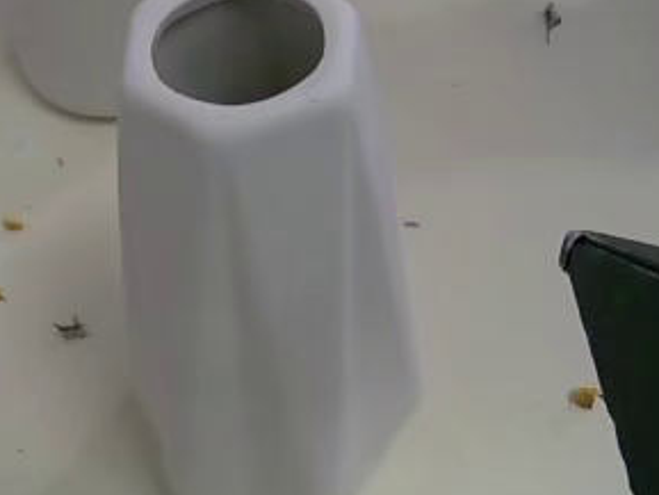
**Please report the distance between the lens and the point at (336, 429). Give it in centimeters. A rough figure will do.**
22 centimeters

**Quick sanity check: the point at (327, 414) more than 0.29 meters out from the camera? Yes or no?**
no

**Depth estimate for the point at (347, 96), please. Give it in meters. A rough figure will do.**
0.15 meters

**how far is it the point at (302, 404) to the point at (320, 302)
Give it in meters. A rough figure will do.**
0.03 meters

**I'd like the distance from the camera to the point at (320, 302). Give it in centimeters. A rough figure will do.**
19 centimeters

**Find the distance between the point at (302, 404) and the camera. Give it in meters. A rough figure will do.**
0.21 meters

